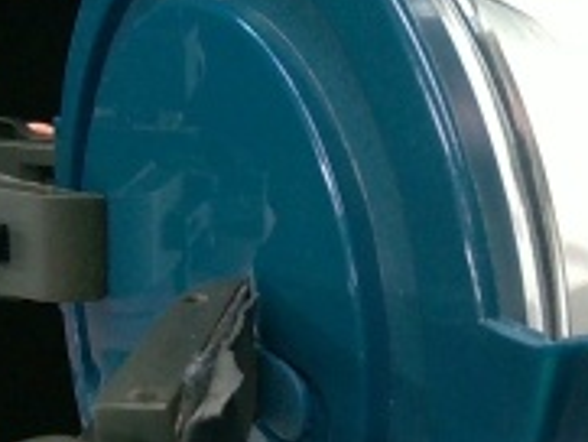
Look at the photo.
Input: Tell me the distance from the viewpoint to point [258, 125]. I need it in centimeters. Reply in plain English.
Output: Along the camera's viewing axis, point [258, 125] is 10.2 cm out.
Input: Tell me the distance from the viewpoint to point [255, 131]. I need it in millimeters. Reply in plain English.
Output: The depth of point [255, 131] is 102 mm.
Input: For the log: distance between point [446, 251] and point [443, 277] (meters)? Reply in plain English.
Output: Straight-line distance, point [446, 251] to point [443, 277]: 0.003 m.
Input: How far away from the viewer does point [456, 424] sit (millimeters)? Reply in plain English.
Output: Measured from the camera, point [456, 424] is 71 mm away.
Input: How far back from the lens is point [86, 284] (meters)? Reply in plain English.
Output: Looking through the camera, point [86, 284] is about 0.181 m away.
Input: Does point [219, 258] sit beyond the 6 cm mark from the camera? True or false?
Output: true
